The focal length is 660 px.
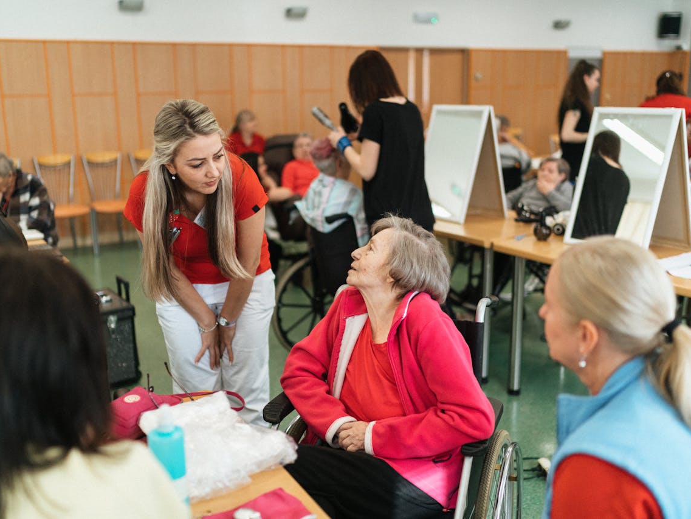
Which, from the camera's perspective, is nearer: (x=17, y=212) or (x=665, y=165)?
(x=665, y=165)

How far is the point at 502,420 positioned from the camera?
307 cm

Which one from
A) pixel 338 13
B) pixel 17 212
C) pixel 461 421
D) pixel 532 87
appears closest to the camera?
pixel 461 421

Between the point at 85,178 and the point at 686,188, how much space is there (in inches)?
235

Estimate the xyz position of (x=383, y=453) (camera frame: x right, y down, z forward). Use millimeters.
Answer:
(100, 509, 1731)

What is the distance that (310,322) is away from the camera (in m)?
4.36

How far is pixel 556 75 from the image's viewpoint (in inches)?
415

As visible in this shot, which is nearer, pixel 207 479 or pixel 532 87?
pixel 207 479

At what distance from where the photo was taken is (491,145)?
392cm

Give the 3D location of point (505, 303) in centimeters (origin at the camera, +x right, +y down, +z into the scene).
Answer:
(111, 31, 461)

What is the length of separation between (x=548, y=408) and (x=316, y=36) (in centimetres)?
629

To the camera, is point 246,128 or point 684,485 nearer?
point 684,485

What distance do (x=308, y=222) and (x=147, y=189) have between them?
144cm

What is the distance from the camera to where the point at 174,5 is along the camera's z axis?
286 inches

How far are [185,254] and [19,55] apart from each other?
553cm

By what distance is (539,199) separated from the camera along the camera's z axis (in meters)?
4.22

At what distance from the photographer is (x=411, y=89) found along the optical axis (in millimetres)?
9244

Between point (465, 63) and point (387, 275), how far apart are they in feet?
27.5

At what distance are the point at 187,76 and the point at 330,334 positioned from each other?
20.4ft

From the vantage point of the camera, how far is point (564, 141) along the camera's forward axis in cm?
475

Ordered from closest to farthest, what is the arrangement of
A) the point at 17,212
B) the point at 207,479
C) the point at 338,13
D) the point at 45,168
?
the point at 207,479
the point at 17,212
the point at 45,168
the point at 338,13

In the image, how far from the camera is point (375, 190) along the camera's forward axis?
3.25 metres

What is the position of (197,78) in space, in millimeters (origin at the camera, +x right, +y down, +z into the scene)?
(-1705, -2083, 7550)
